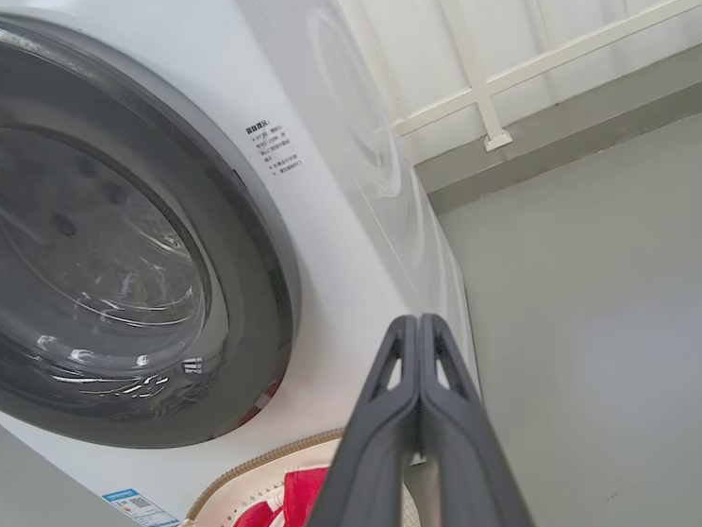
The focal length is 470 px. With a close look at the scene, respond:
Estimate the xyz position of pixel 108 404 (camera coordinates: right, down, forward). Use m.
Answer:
(-0.288, 0.167, 0.583)

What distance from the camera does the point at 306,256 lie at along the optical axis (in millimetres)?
456

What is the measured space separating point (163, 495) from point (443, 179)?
2.881ft

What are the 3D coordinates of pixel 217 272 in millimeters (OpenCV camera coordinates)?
(-123, 8, 444)

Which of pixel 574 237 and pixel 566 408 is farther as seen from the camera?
pixel 574 237

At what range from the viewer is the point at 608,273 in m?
0.72

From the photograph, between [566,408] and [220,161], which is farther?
[566,408]

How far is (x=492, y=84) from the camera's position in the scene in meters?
1.10

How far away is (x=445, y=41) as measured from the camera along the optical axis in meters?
1.11

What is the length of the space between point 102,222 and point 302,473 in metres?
0.36

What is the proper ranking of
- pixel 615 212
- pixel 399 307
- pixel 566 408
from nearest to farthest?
1. pixel 399 307
2. pixel 566 408
3. pixel 615 212

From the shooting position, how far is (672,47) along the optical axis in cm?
109.4

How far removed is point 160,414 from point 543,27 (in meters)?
1.15

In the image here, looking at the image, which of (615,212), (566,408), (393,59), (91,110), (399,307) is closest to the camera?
(91,110)

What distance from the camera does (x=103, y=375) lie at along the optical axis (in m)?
0.59

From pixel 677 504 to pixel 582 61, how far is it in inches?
43.04

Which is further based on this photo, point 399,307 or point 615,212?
point 615,212

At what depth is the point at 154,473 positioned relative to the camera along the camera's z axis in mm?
689

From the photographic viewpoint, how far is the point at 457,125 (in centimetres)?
121.9

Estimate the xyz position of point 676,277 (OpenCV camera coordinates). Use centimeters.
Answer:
(48.2, 2.1, 64.0)

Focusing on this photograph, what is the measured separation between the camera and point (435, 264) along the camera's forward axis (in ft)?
2.17

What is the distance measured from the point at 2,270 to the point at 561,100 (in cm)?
124.8

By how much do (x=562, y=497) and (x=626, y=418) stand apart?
12.0cm
